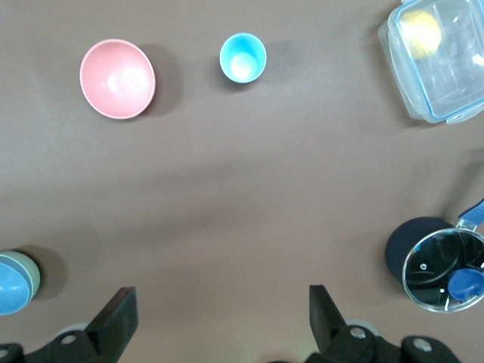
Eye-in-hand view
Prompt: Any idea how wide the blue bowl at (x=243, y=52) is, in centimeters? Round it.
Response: 8 centimeters, roughly.

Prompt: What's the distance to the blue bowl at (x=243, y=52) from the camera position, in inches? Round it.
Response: Somewhere near 21 inches.

